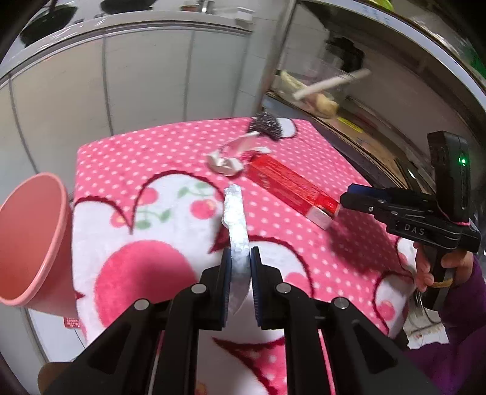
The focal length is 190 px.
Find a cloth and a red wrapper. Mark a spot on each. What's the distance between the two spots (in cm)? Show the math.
Cloth: at (147, 228), depth ≈ 18.4 cm
Red wrapper: at (297, 192), depth ≈ 23.6 cm
Difference in the image plane ≈ 17.9 cm
Depth difference = 23.6 - 18.4 = 5.2 cm
Distance = sqrt(difference in the image plane^2 + depth difference^2) = sqrt(17.9^2 + 5.2^2) = 18.6 cm
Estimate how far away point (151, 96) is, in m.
0.658
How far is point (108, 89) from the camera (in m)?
0.479
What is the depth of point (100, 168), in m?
0.213
